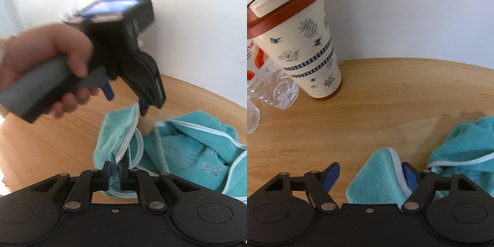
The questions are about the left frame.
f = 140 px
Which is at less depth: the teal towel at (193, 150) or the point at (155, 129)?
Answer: the teal towel at (193, 150)
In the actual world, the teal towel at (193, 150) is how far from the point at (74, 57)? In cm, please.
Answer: 22.5 centimetres
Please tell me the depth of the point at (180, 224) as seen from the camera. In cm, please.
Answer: 4.0 centimetres
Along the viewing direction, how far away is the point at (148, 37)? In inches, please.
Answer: 13.1 inches
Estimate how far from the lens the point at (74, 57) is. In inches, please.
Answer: 4.1 inches
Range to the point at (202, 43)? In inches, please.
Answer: 10.3 inches
